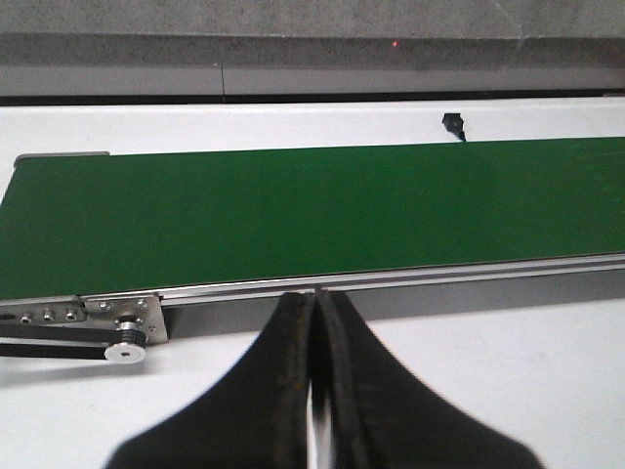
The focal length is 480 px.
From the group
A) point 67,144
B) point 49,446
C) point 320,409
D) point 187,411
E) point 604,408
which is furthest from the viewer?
point 67,144

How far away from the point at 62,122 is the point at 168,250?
0.304m

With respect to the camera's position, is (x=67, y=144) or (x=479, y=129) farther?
(x=479, y=129)

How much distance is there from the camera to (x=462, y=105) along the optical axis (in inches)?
25.60

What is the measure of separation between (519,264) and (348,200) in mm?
145

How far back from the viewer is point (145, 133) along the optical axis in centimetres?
56.4

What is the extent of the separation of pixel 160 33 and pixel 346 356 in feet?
1.753

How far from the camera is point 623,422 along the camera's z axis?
1.201 feet

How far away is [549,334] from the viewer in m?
0.416

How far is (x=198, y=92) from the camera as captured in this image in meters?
0.608

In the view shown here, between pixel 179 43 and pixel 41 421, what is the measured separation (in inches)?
15.84

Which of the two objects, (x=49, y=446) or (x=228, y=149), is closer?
(x=49, y=446)

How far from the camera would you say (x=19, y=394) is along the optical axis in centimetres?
35.2

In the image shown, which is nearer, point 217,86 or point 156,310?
point 156,310

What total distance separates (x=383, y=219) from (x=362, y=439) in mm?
342

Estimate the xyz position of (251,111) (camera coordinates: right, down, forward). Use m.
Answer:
(-0.079, -0.129, 0.610)

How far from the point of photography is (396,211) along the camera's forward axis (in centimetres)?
40.7

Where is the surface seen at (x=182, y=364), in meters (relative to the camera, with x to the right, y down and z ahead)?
(-0.102, 0.118, 0.375)

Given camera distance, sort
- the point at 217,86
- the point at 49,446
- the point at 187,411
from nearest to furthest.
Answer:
the point at 187,411
the point at 49,446
the point at 217,86

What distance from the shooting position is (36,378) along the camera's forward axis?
361 millimetres

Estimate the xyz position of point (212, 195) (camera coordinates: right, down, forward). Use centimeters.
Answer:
(-8.6, -1.4, 40.6)

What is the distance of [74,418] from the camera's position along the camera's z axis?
1.124 ft

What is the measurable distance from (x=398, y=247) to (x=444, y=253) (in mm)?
36
